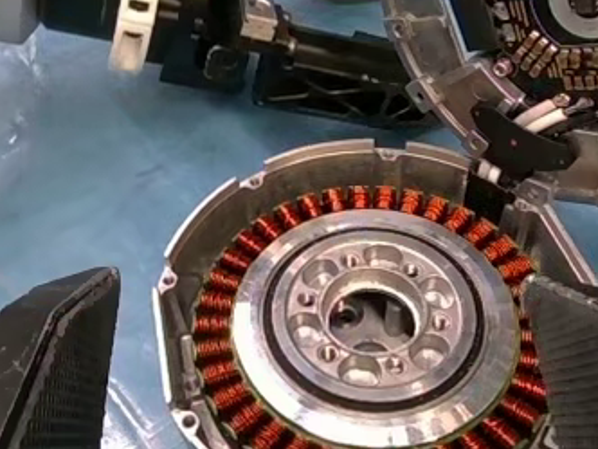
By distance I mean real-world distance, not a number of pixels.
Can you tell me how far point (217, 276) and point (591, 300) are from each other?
8.4cm

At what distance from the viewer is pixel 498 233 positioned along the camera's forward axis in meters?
0.161

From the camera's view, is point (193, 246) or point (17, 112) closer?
point (193, 246)

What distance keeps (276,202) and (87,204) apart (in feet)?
0.218

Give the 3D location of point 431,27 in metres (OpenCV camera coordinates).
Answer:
(0.027, -0.041, 0.151)

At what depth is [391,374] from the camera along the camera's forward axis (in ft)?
0.450

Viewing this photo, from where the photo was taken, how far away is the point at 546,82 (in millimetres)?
144

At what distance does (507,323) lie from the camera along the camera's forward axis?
0.143 metres

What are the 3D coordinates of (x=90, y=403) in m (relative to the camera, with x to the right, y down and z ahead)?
(-0.026, 0.022, 0.087)

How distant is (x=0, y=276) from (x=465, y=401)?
0.126 metres

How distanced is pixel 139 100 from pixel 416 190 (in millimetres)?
107

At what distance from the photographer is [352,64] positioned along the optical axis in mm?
204

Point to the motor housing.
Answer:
(364,350)

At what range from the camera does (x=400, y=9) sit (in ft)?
0.505

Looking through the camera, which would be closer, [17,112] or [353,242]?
[353,242]

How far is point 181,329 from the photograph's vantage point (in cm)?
15.1

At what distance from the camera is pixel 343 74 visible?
204 millimetres

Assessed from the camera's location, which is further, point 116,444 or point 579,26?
point 116,444
